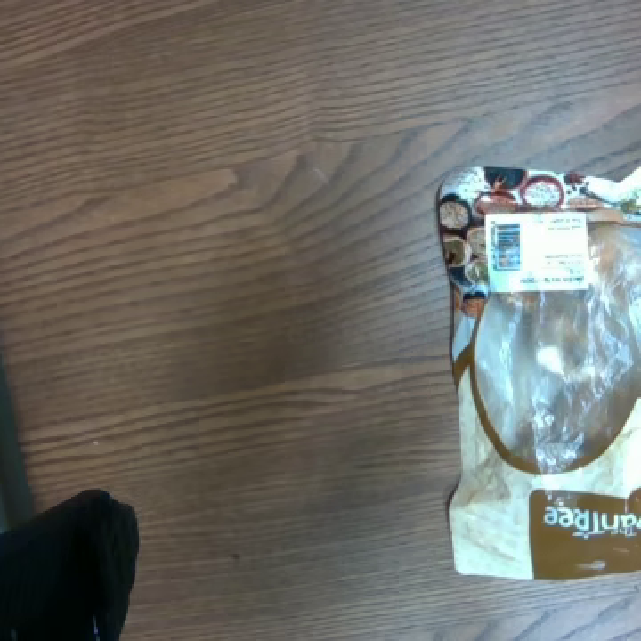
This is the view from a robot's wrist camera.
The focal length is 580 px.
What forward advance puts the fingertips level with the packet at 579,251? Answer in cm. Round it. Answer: 19 cm ahead.
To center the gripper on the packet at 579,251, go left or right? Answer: My answer: right.
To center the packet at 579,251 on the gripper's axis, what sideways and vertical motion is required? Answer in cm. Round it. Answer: Move the gripper 9 cm to the right and 2 cm down.
